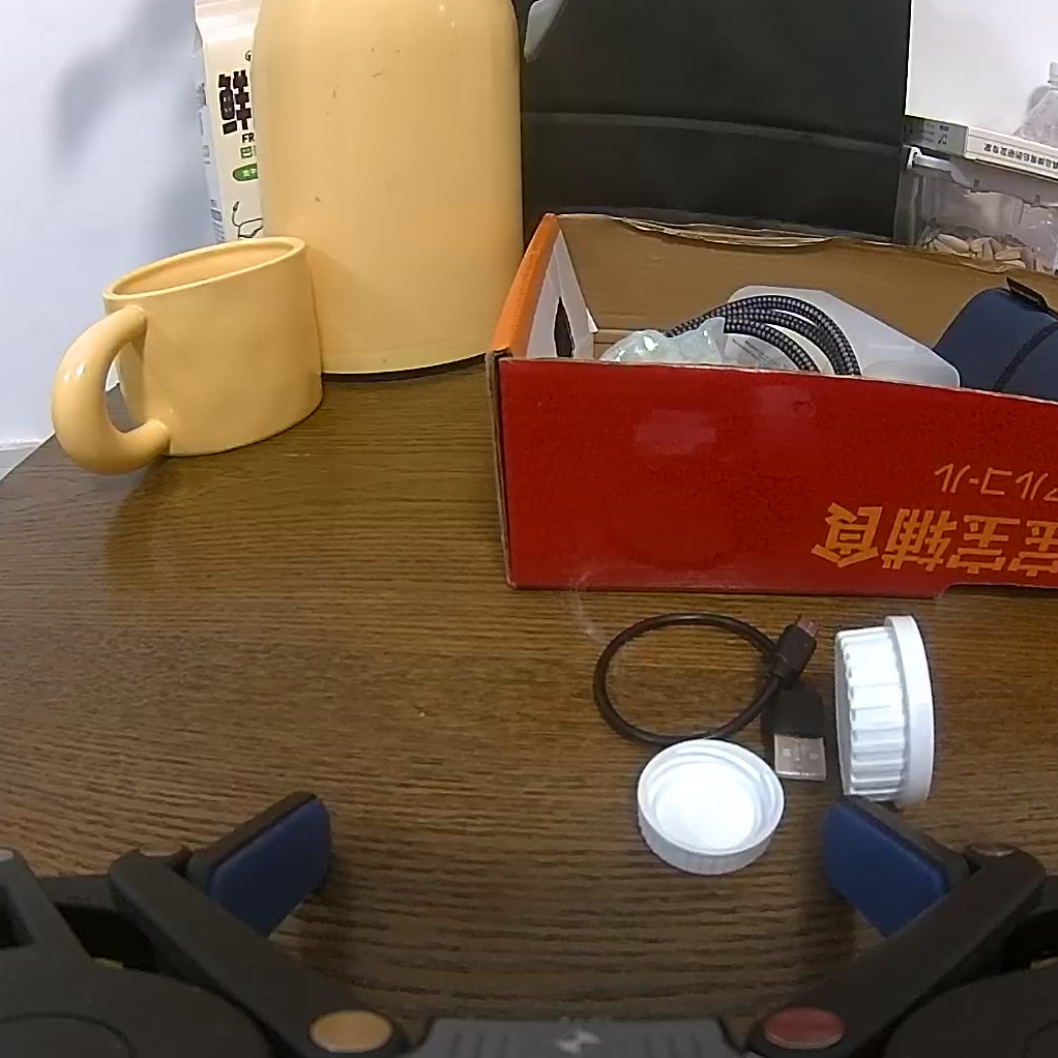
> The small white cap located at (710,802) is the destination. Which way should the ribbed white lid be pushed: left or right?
Left
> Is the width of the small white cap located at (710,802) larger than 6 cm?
No
